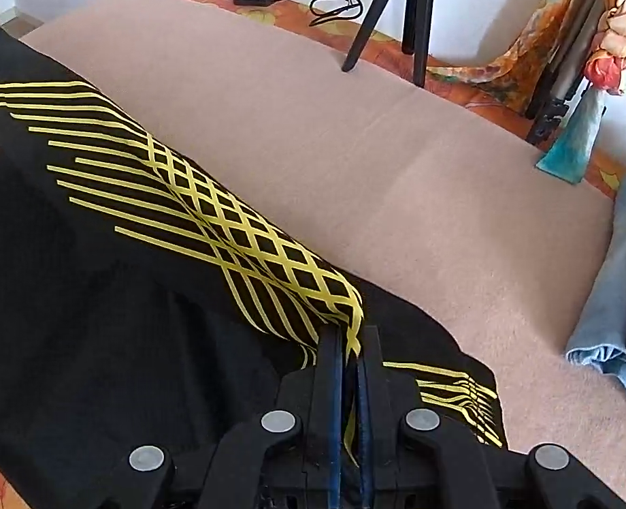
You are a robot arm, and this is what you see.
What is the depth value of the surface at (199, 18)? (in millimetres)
Roughly 500 mm.
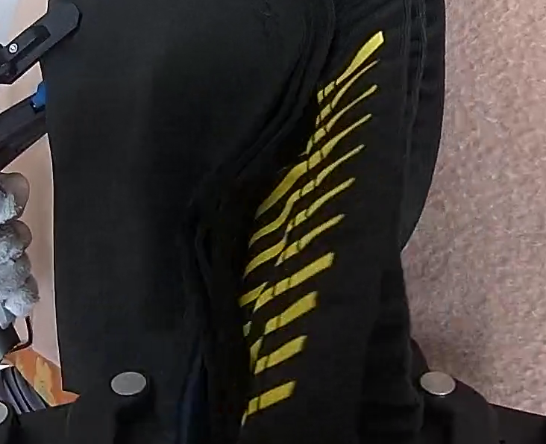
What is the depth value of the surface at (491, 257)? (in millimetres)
Roughly 102 mm.
